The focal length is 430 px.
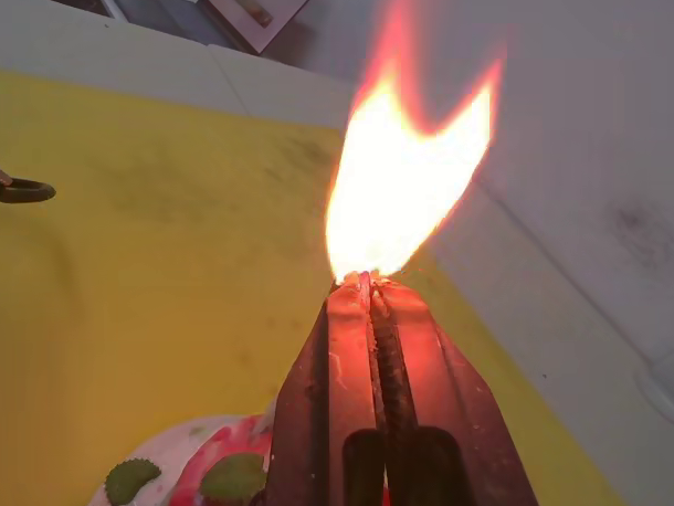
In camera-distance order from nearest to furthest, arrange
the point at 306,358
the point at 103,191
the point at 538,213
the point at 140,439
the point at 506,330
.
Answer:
1. the point at 306,358
2. the point at 140,439
3. the point at 103,191
4. the point at 506,330
5. the point at 538,213

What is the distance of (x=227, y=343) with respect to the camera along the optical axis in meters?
0.248

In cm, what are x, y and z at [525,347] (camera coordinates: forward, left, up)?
(42.3, -18.5, -9.3)

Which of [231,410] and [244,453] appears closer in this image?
[244,453]

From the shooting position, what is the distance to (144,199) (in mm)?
303

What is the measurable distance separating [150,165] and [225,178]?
61 millimetres

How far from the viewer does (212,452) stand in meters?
0.141

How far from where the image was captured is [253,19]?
1.009m

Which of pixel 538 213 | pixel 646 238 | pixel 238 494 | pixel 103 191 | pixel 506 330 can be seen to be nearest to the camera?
pixel 238 494

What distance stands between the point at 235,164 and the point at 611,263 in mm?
499

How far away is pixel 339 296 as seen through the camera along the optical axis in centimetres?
8.5

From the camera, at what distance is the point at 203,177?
0.354 metres

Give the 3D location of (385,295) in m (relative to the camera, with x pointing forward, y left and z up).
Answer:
(0.087, -0.010, -0.009)

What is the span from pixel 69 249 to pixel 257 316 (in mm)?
117

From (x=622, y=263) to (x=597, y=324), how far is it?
8.9 centimetres

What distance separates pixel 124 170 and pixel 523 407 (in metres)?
0.353

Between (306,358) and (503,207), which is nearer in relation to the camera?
(306,358)

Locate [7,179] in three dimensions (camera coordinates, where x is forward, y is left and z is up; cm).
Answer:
(21.2, 16.7, 3.7)

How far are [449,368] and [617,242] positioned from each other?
60.7 cm

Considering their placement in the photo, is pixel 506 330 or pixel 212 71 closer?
pixel 506 330

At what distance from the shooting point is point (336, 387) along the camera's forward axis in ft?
0.208

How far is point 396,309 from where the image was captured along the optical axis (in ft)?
0.265

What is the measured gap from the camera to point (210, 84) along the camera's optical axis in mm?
516
